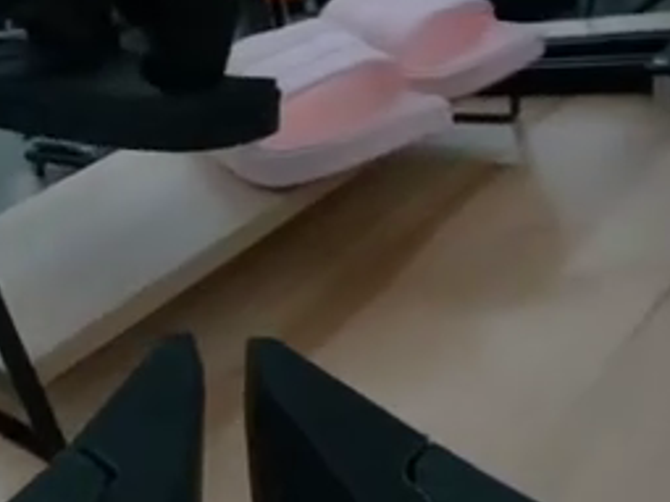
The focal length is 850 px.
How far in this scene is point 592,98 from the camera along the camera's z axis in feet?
2.08

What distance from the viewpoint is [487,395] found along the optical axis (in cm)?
35.3

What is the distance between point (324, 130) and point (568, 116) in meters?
0.22

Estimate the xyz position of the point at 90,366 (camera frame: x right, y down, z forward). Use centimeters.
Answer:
(-12.6, 6.0, 42.8)

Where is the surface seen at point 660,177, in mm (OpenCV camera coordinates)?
(168, -40, 500)

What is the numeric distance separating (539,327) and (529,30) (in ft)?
0.74

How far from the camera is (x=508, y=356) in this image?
0.37m

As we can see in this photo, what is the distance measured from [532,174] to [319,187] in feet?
0.45

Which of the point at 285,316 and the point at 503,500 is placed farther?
the point at 285,316

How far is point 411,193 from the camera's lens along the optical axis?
0.55 m

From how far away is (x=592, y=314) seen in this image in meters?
0.39

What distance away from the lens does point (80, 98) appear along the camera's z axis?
36.3 centimetres

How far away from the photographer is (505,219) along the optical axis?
0.49 metres

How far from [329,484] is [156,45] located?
0.33m

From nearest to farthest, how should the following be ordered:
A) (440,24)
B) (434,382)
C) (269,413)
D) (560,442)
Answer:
(269,413)
(560,442)
(434,382)
(440,24)

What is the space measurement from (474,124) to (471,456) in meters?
0.35

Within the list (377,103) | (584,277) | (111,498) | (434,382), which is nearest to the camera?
(111,498)

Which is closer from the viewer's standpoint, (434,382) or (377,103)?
(434,382)

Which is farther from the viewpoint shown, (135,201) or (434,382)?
(135,201)

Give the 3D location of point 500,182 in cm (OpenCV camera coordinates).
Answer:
(9.4, -4.1, 53.6)

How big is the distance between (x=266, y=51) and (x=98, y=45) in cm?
15.7

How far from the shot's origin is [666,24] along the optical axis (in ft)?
2.23

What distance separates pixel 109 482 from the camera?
0.216 ft
